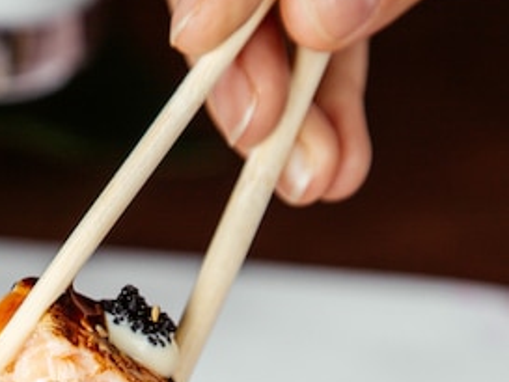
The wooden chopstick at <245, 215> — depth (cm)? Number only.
41.9

